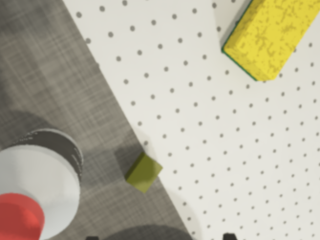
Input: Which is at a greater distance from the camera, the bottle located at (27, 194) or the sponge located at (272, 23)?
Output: sponge
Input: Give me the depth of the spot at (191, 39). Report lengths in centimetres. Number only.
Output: 28.2
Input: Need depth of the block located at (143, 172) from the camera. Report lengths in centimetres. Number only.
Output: 26.0
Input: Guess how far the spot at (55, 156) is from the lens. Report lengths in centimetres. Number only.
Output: 16.7
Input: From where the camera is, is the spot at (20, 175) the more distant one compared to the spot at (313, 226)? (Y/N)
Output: N
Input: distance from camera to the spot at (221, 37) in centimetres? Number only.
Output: 28.9
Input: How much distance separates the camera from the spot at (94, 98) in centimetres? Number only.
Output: 26.1
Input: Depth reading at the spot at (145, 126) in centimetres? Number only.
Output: 27.7
